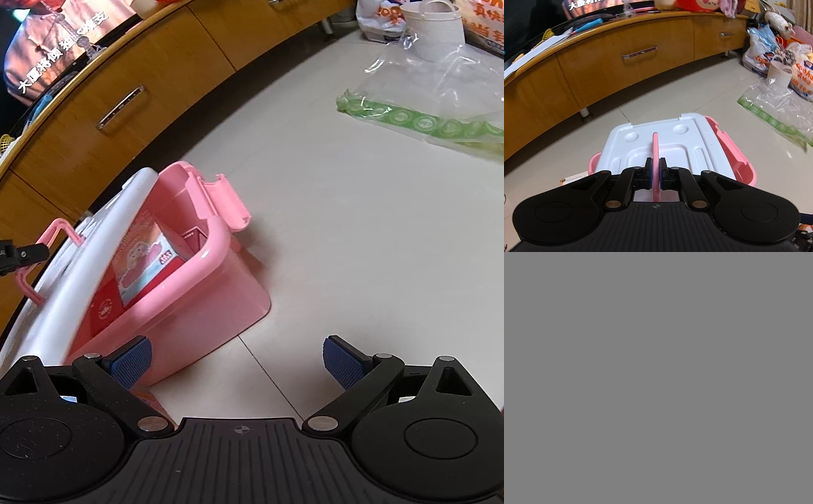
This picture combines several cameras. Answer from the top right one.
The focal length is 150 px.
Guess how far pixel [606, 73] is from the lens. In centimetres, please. 44.0 centimetres.
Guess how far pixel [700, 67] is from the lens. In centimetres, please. 81.6 centimetres.
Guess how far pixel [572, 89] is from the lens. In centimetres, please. 39.8 centimetres.
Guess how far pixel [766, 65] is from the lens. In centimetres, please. 66.4 centimetres.
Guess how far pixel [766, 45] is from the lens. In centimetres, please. 61.7 centimetres.
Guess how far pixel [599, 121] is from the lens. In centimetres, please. 57.5 centimetres.
